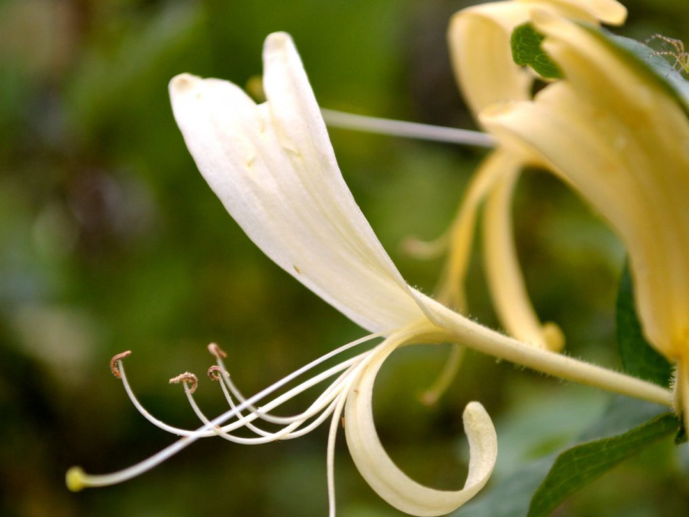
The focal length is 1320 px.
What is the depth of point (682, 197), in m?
0.085
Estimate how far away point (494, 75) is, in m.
0.122
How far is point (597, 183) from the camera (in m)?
0.085
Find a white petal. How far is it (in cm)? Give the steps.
Position in the image: (290, 186)
Endpoints: (186, 74), (390, 327)
Apparent size = sqrt((390 - 186)^2 + (327 - 74)^2) = 325 px
Physical size: about 2.4 cm
Distance = focal length * physical size / apparent size = 1320 * 2.4 / 325 = 9.7 cm
